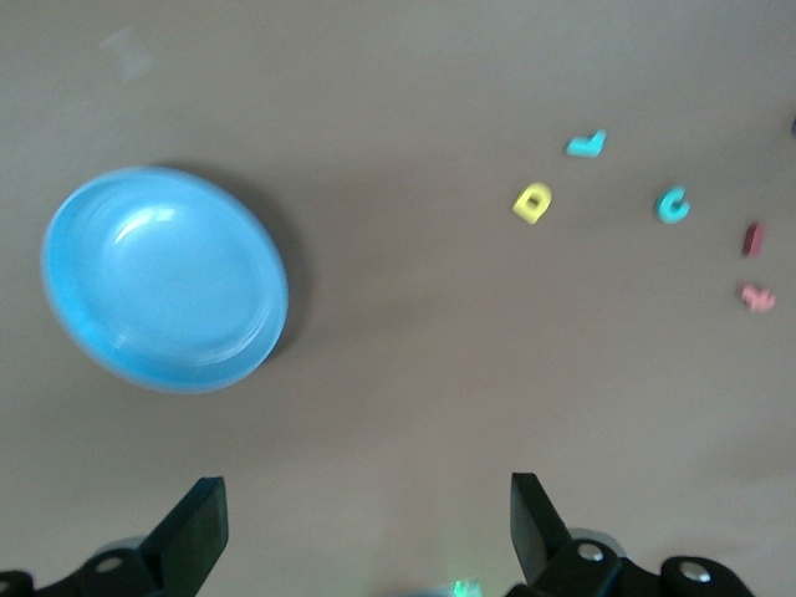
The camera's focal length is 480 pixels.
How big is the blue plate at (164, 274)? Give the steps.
Real span ≈ 19.5 cm
Opposite edges: (60, 209), (270, 349)
Span in pixels = sqrt((270 - 60)^2 + (349 - 209)^2) = 252 px
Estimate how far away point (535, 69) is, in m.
0.354
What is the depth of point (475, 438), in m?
0.498
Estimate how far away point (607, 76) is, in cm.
35.6
